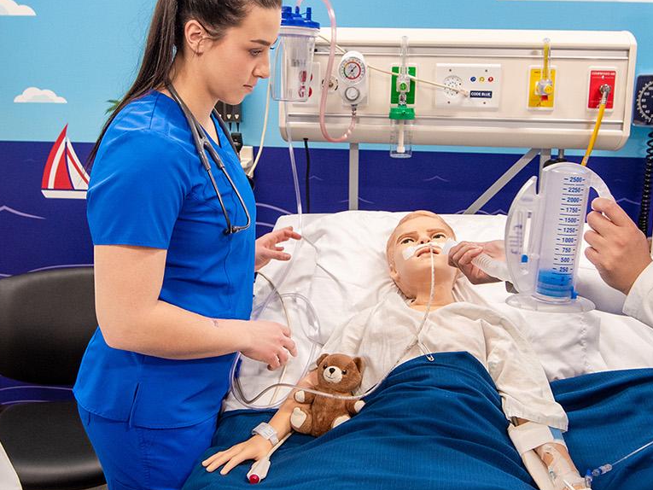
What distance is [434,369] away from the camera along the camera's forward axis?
1.71 metres

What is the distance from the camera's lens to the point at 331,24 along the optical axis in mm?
1946

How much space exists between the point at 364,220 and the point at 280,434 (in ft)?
3.05

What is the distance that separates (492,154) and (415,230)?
2.18ft

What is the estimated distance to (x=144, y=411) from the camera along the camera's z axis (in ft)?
4.84

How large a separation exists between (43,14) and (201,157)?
1623 mm

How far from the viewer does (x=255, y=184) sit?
272 centimetres

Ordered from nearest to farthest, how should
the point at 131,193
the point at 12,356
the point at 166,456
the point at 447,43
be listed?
the point at 131,193 < the point at 166,456 < the point at 447,43 < the point at 12,356

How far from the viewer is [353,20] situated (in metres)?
2.50

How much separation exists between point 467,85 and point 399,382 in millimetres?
869

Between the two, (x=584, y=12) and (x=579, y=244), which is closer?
(x=579, y=244)

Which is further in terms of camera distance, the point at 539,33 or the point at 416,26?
the point at 416,26

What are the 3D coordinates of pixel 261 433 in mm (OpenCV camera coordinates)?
(-140, 403, 1572)

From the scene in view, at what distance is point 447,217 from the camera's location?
248cm

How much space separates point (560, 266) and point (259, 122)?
1.55 metres

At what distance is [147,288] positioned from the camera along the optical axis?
1.31 m

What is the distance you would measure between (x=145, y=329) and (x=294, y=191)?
1.45 meters

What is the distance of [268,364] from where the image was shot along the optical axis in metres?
1.47

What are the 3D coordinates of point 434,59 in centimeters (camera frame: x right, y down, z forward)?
(31, -54, 200)

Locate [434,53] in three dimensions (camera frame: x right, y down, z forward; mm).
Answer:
(312, -559, 2000)

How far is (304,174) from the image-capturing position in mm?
2674

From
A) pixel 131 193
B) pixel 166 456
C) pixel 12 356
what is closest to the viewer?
pixel 131 193

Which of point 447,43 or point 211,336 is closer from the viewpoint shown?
point 211,336
